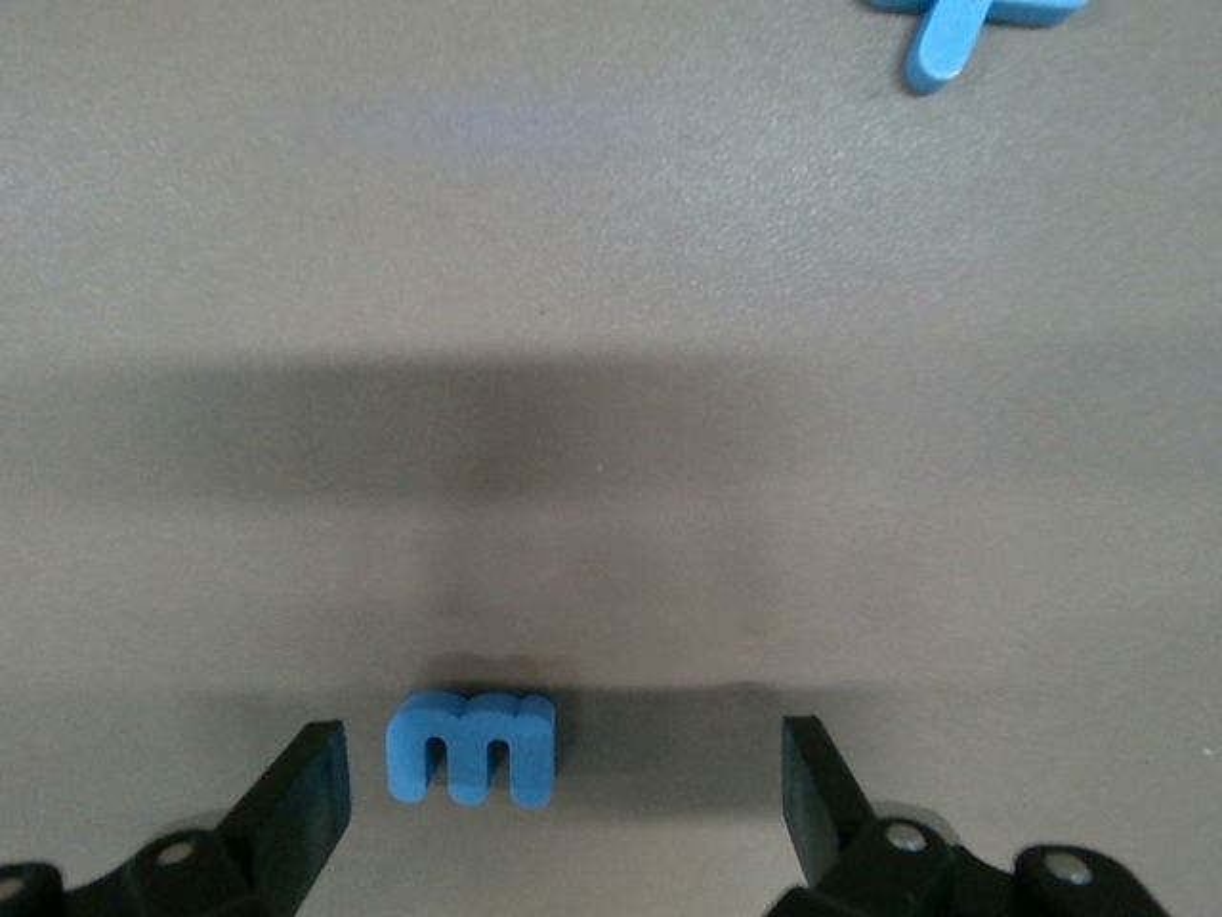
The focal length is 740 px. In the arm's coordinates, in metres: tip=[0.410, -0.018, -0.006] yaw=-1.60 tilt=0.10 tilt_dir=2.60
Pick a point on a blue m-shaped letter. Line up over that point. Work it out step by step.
Blue m-shaped letter: pixel (472, 749)
Spot straight below the gripper: (568, 722)
Gap right in the image: about -0.020 m
Gap up in the image: about -0.001 m
Image right, in the arm's axes = (cos(yaw), sin(yaw)) = (cos(-1.60), sin(-1.60)) = (-0.029, -1.000)
Image up, in the arm's axes = (-sin(yaw), cos(yaw)) = (1.000, -0.029)
Move = gap right * image right + gap up * image up = -0.020 * (-0.029, -1.000) + (-0.001) * (1.000, -0.029) = (0.000, 0.020) m
New position = tip + move = (0.410, -0.018) + (0.000, 0.020) = (0.410, 0.002) m
Distance to move = sqrt(0.000^2 + 0.020^2) = 0.02000 m
Lined up before moving (within 0.02 m)? 0.02000 >= 0.02, so no
